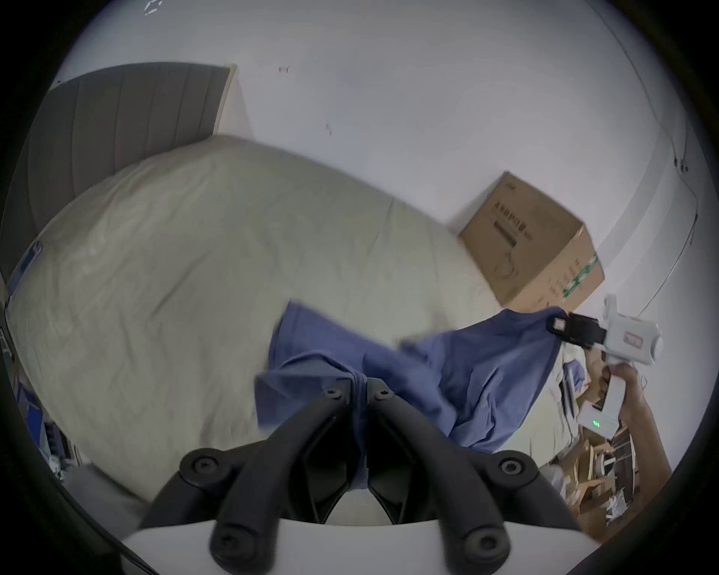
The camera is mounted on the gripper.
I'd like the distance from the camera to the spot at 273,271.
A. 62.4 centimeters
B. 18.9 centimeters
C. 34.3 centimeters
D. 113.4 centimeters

C

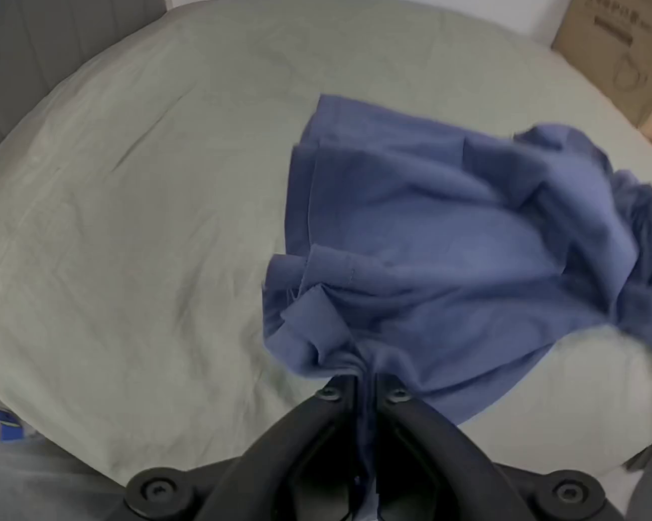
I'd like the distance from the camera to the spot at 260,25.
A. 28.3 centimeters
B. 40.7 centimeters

B

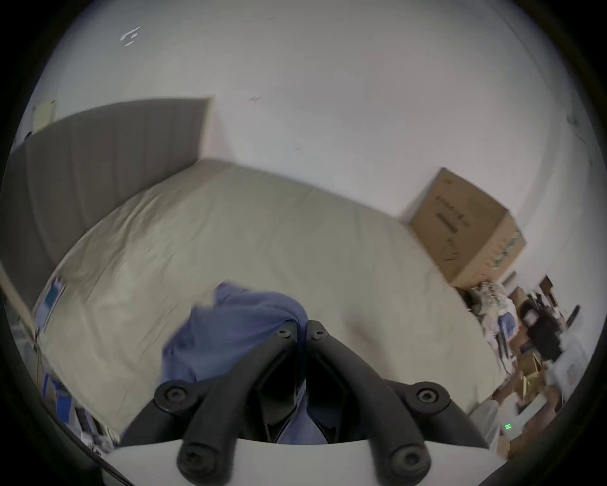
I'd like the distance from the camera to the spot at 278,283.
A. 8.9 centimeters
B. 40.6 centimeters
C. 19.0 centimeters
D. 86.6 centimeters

B

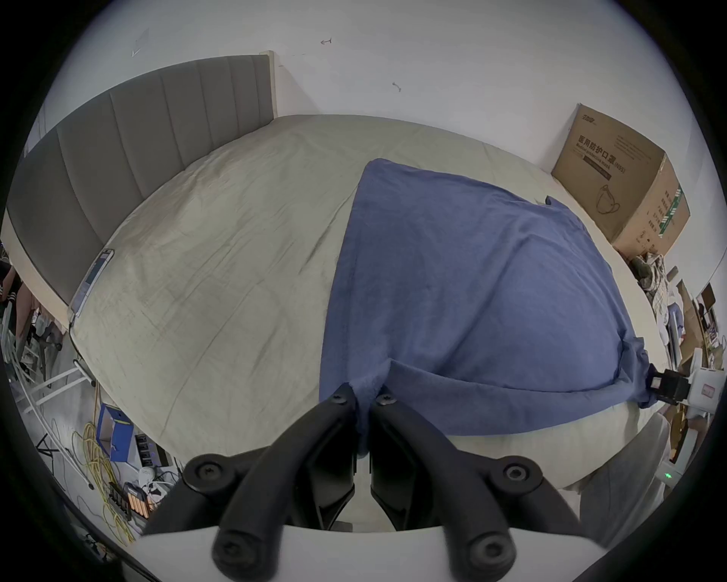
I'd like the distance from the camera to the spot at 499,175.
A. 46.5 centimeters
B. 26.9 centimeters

A

